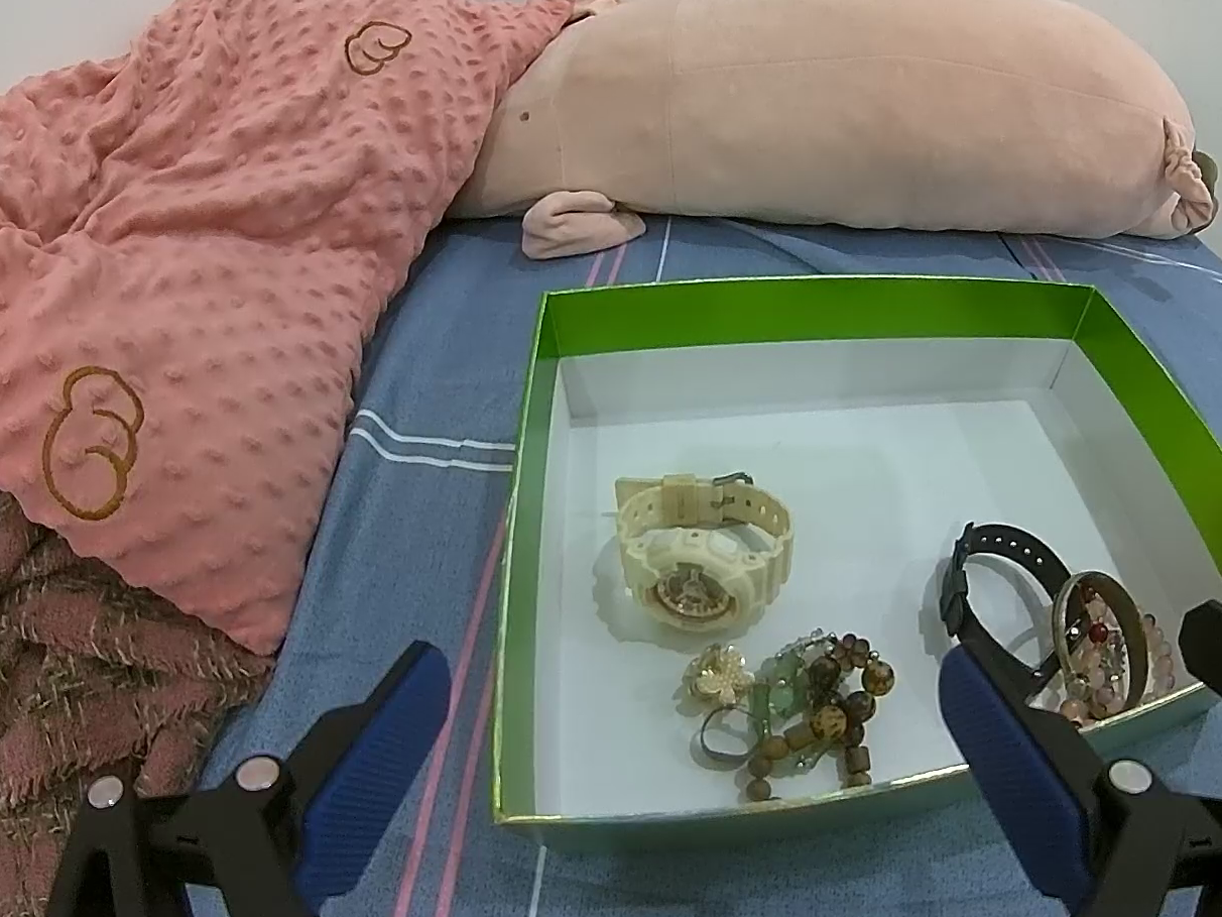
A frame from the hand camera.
Q1. Does the width of the cream watch at (689,570) fall short of 10 centimetres?
A1. yep

Q2. Horizontally in the photo, is the path from the cream watch at (689,570) to the pink plush pillow at (201,210) to the right or to the left?
A2. left

Q3. Which way does the cream watch at (689,570) have to go in the picture to reach the pink plush pillow at (201,210)? Up or down?
A3. up

